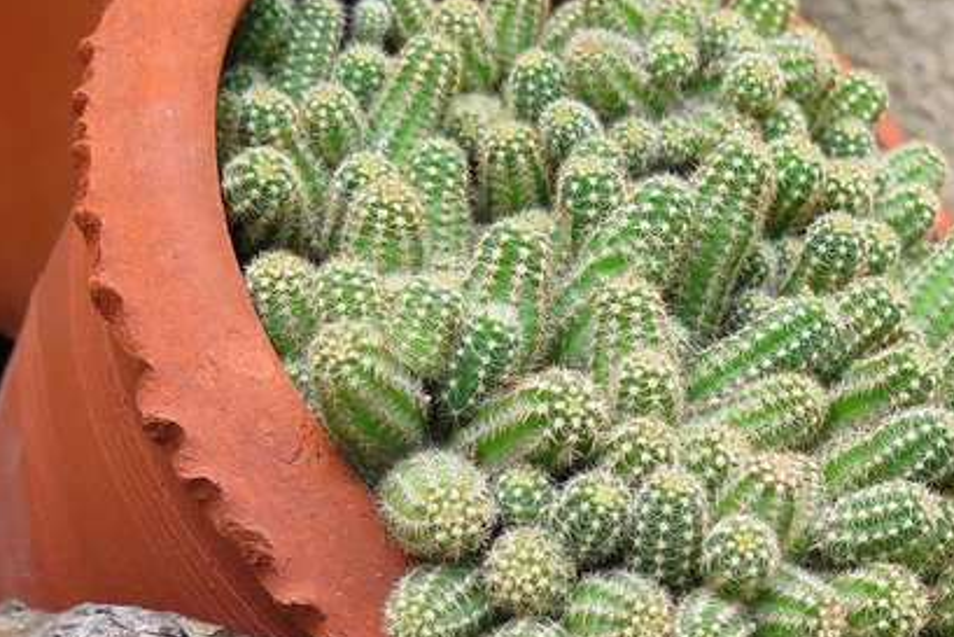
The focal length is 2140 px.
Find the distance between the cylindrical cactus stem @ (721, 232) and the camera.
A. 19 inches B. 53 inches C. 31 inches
A.

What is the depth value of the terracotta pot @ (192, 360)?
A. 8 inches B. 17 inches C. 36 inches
B.

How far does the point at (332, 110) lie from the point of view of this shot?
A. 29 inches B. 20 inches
B.

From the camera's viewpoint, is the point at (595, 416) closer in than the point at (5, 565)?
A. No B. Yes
B.

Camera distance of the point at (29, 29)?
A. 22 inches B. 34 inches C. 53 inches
A.

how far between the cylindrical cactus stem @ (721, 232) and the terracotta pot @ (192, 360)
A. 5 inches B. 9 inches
A.

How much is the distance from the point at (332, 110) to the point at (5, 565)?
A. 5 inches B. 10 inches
A.

